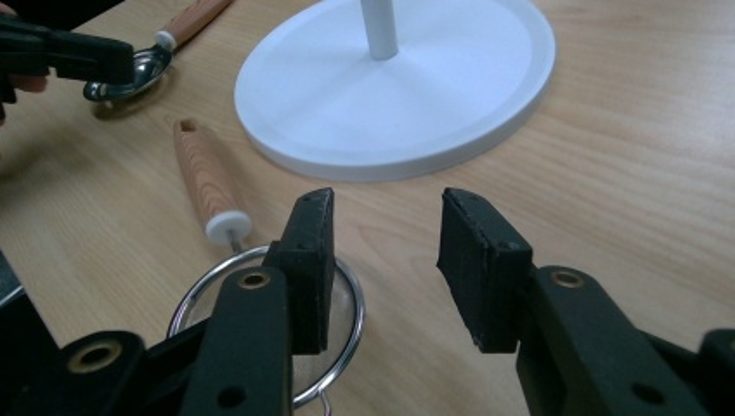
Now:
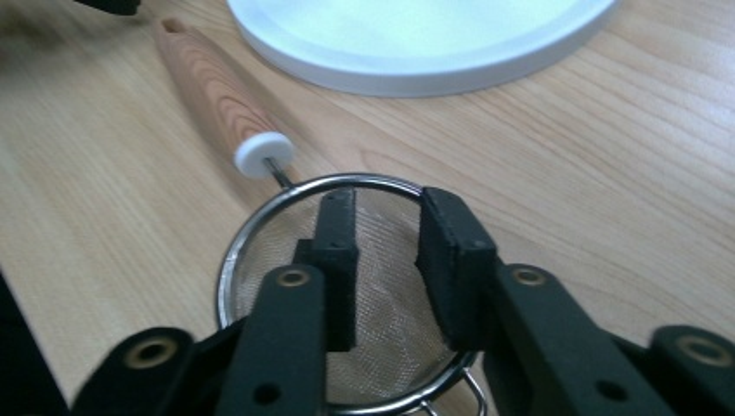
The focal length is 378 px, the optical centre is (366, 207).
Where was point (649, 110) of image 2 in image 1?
[580, 169]
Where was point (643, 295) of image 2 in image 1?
hidden
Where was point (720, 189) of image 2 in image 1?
[642, 226]
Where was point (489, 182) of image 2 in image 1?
hidden
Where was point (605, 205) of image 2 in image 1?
[556, 248]
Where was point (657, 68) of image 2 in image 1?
[582, 137]
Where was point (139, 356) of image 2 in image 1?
on the gripper
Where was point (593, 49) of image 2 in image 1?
[532, 127]
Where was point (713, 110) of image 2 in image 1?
[628, 165]
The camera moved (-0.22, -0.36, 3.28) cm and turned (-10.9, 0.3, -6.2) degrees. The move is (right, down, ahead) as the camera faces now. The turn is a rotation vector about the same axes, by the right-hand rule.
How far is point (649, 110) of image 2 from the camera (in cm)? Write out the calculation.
In image 1: (580, 169)
Lens distortion: small
Corrected for the turn = (580, 169) rotated by (10.9, -0.3, 6.2) degrees = (591, 119)
Parallax in x = 591 - 649 = -58 px
Pixels from centre = 591 - 366 = 225 px
Depth = (focal length * move right - pixels from centre * move ahead) / parallax = (378 * (-0.22) - 225 * 3.28) / (-58) = (-83.16 - 738) / (-58) = -821.16 / (-58) = 14.2 cm
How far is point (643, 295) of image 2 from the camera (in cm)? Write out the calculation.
In image 1: hidden, so can't triangulate
Depth: about 11.0 cm
